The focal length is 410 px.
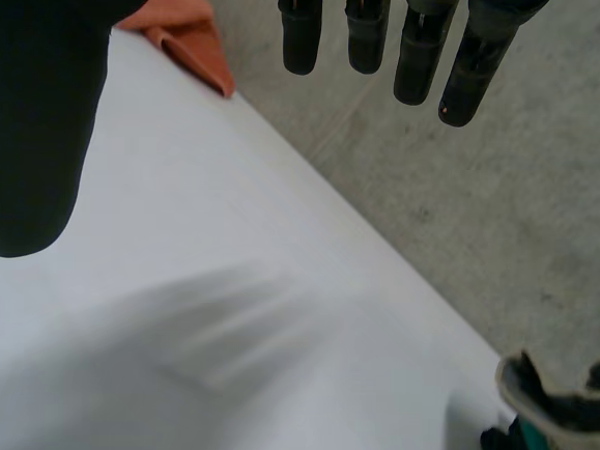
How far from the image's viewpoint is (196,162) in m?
0.416

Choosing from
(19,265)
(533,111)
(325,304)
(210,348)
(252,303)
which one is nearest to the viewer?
(19,265)

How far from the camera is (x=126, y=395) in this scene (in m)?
0.187

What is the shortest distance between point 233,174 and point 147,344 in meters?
0.270

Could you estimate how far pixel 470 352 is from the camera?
0.538m

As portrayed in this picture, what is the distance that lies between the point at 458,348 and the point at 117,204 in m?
0.436

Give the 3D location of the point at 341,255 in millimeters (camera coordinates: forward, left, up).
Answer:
(489, -49, -36)

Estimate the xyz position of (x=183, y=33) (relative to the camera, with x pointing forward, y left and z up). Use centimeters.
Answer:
(67.5, 19.7, 32.4)

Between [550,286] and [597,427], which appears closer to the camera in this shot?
[597,427]

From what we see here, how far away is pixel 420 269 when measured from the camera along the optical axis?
0.660m

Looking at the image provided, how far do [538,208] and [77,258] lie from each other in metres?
0.582

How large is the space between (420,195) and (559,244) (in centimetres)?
19.9

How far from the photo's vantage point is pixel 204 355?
9.26 inches

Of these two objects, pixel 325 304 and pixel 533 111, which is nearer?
pixel 325 304

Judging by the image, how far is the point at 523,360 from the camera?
314 mm

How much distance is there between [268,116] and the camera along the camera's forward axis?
764 millimetres

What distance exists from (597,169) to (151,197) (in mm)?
560

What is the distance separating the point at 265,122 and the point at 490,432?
0.584 metres

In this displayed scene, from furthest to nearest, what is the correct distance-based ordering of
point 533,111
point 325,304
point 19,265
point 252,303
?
1. point 533,111
2. point 325,304
3. point 252,303
4. point 19,265

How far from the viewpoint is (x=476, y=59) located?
11.0cm

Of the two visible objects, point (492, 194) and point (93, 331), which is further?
point (492, 194)

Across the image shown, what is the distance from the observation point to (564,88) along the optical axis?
55.4 cm

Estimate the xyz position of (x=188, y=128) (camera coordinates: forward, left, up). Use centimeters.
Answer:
(47.3, 13.2, 11.4)
